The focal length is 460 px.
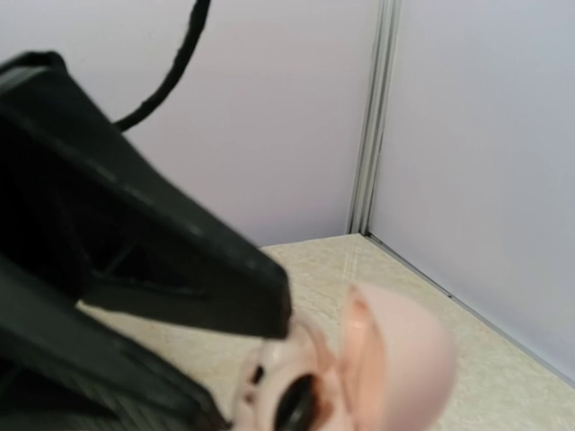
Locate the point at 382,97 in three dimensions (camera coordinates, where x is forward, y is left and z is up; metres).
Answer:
(0.880, -0.196, 0.234)

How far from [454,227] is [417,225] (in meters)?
0.10

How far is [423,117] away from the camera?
805mm

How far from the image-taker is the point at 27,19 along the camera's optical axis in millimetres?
565

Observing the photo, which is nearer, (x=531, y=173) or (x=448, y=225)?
(x=531, y=173)

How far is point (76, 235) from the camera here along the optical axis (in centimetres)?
10.5

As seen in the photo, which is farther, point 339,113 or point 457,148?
point 339,113

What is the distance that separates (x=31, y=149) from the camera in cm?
8.8

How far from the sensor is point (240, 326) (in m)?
0.09

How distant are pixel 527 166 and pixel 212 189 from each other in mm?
521

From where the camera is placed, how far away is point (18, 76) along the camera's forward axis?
9.4 centimetres

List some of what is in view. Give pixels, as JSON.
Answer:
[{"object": "clamshell", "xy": [395, 360]}]

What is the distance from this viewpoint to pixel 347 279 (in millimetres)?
764

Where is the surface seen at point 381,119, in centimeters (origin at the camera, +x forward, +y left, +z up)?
(89.8, -19.7, 19.2)

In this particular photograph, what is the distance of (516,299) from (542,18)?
0.42 m

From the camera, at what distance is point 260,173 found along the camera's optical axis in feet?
2.77

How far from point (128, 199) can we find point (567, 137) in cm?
64.3

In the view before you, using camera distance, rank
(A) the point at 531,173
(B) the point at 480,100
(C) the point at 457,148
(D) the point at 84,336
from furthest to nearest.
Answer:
1. (C) the point at 457,148
2. (B) the point at 480,100
3. (A) the point at 531,173
4. (D) the point at 84,336
